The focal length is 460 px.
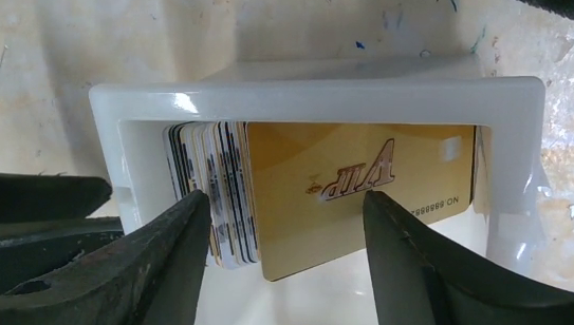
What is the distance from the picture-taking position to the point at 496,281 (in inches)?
3.00

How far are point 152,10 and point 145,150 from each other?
0.090m

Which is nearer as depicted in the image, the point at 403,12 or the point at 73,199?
the point at 403,12

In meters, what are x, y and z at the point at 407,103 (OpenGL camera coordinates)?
(0.028, 0.014, -0.105)

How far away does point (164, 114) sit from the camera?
0.422 ft

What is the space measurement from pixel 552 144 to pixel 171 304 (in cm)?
14.8

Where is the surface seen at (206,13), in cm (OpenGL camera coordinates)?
(-3.5, 6.5, -19.5)

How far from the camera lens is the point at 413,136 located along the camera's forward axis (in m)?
0.151

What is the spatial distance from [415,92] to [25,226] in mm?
143

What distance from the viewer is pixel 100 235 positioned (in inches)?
7.11

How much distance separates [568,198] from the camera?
17.6 cm

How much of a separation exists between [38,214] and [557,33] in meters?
0.239

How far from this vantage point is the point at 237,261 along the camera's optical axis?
160 mm

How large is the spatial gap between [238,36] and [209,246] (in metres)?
0.090

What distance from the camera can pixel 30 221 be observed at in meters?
0.226

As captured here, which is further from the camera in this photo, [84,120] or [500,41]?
[84,120]

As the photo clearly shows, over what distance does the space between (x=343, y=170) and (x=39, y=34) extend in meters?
0.181

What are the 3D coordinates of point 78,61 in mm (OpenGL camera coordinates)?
(-105, 51, -230)

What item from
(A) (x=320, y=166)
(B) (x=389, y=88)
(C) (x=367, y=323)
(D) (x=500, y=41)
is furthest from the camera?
(C) (x=367, y=323)

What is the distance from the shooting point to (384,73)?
16.6cm

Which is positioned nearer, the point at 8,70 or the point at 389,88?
the point at 389,88

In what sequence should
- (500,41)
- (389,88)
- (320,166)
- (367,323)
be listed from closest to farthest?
(389,88)
(320,166)
(500,41)
(367,323)

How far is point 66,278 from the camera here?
3.18 inches
